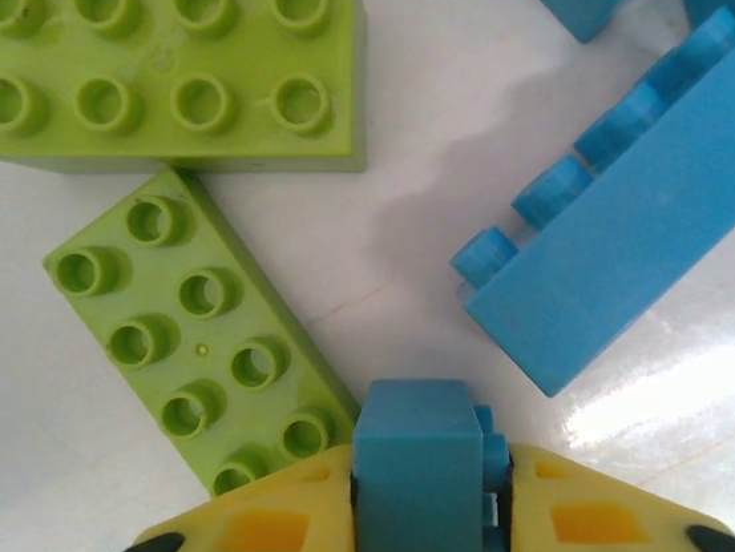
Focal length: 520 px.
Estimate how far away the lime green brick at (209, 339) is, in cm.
9.7
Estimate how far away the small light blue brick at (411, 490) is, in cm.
7.3
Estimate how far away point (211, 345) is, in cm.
9.7
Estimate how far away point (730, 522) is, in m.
0.108
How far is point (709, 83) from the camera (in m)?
0.073
